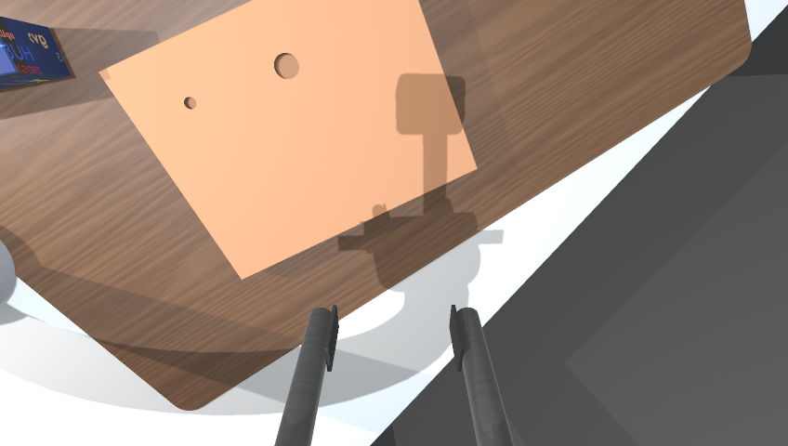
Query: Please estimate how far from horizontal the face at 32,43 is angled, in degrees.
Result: 90 deg
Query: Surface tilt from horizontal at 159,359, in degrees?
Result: 0 deg
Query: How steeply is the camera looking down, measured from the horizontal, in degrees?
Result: 69 deg
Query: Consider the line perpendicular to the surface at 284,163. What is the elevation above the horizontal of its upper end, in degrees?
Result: 90 deg
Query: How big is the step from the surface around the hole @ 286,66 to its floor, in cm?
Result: 1 centimeter
